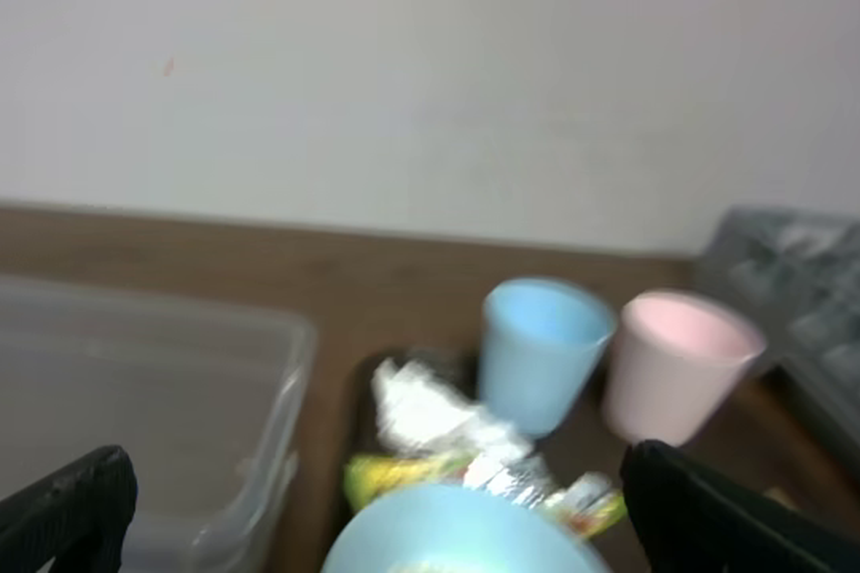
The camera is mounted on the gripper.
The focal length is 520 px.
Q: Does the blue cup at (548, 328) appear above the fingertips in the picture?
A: yes
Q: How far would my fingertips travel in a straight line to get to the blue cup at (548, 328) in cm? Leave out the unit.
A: 28.5
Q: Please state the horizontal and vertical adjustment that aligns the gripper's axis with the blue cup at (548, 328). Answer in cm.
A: 11.5 right and 11.0 down
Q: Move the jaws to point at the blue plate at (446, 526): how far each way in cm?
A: 3.1 right and 13.4 down
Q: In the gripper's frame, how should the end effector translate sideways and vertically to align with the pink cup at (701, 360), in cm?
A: 18.3 right and 9.4 down
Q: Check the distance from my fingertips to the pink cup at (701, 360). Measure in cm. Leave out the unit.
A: 27.0
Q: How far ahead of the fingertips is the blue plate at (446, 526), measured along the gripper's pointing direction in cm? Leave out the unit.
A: 9.7
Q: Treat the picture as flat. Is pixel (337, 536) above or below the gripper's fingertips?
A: below
